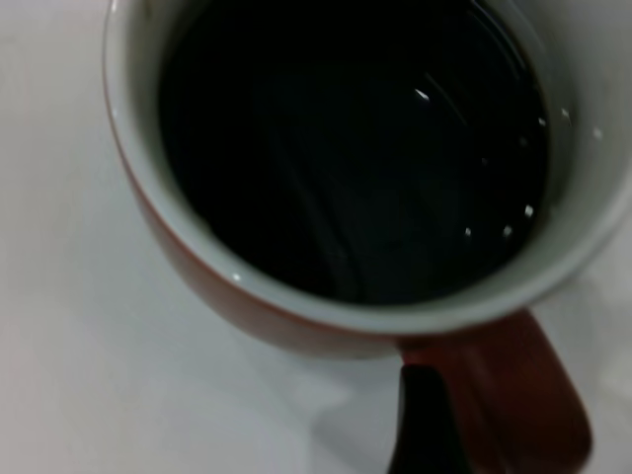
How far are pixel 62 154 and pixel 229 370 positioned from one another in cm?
8.3

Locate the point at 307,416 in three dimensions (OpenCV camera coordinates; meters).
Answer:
(-0.001, 0.053, 0.183)

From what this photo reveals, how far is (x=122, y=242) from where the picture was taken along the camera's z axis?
18.3cm

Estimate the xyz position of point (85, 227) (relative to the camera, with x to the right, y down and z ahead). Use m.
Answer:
(-0.068, -0.004, 0.183)

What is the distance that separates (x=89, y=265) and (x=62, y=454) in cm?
5.5

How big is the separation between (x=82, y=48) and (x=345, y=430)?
143mm

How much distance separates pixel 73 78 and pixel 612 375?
193 millimetres

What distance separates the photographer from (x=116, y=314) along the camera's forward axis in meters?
0.181

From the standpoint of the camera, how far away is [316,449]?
0.182 m

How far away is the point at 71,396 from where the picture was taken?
178mm

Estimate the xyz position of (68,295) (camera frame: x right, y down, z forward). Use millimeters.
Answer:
(-72, 16, 181)

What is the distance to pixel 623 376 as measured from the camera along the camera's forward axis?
0.192 meters

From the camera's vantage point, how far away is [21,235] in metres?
0.181

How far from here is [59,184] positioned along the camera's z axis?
0.184m

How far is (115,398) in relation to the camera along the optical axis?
7.04 inches

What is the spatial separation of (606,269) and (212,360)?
0.420 ft

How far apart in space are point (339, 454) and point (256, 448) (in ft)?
0.082

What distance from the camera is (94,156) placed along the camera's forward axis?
185mm
